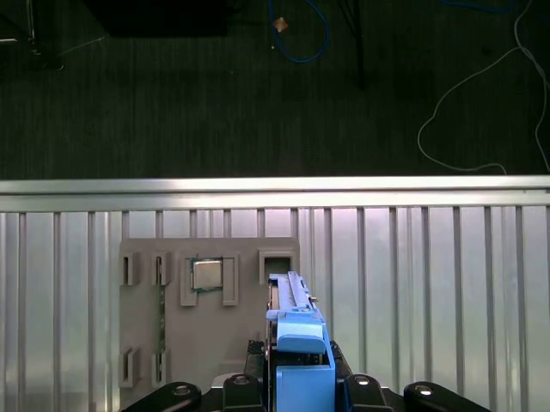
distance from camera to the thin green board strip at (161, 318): 38 cm
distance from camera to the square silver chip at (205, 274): 38 cm
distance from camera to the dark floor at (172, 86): 121 cm
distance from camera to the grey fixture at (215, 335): 39 cm
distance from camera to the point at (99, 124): 120 cm
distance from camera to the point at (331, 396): 12 cm
